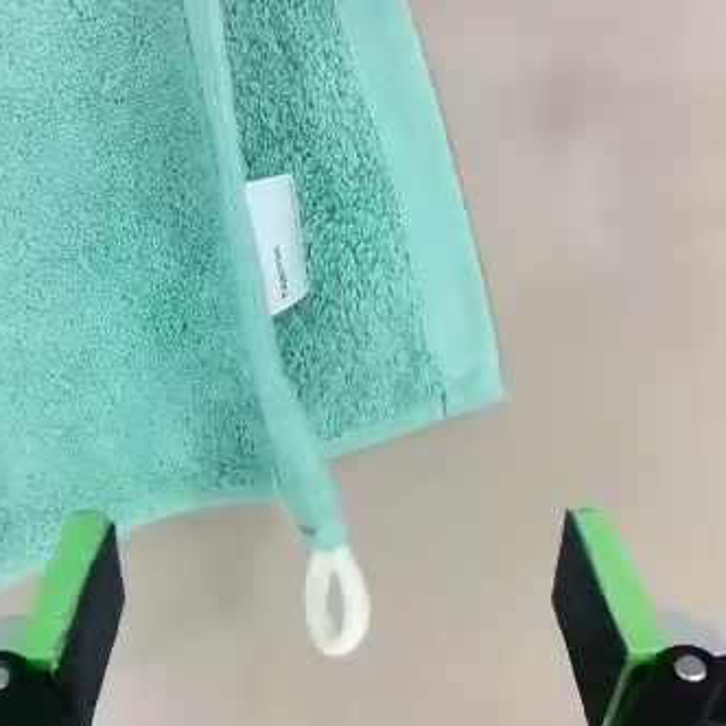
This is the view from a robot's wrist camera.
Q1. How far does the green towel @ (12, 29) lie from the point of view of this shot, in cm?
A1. About 18.0 centimetres.

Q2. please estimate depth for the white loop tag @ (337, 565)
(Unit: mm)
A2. About 233 millimetres.

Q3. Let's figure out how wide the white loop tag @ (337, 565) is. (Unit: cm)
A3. About 2.0 centimetres.

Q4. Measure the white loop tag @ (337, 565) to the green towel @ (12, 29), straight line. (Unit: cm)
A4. About 17.7 centimetres.

